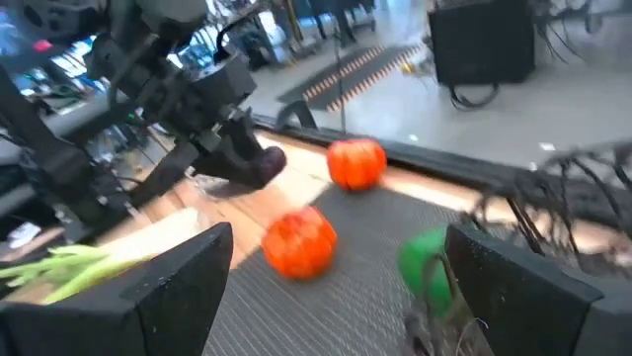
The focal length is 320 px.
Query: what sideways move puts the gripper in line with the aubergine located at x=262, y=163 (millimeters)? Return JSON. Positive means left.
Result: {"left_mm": 69}
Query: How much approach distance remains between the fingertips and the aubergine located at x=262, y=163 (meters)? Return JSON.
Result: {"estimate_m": 0.245}
